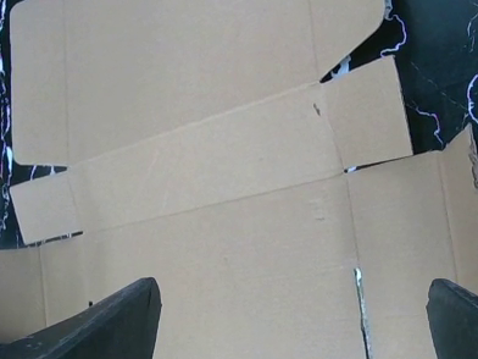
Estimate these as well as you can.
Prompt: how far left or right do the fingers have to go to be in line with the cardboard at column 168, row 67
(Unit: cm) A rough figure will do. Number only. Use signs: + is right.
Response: -10

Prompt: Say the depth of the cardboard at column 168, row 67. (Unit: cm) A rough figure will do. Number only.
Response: 38

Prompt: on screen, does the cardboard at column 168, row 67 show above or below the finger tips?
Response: above

